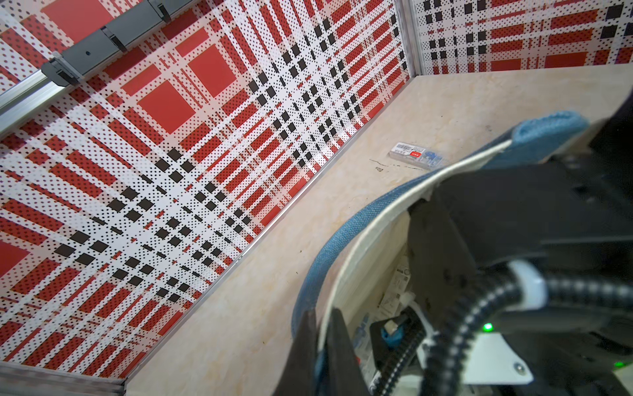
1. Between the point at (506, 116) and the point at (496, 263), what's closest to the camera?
The point at (496, 263).
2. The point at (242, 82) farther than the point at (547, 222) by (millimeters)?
439 mm.
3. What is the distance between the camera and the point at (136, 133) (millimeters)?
433 mm.
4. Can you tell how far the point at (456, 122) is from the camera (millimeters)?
527 mm.
